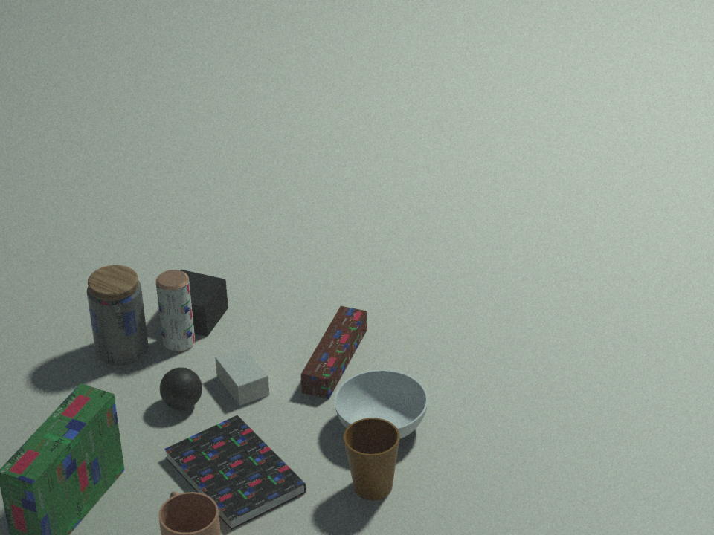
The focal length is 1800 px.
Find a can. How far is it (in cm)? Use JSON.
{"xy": [175, 310], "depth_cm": 288.2}
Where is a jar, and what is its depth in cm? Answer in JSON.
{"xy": [117, 314], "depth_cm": 284.5}
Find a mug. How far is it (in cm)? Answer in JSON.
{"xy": [189, 515], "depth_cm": 255.3}
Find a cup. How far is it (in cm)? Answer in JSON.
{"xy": [372, 456], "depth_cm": 257.9}
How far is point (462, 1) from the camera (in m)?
3.878
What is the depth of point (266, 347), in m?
2.941
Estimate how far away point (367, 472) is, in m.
2.605
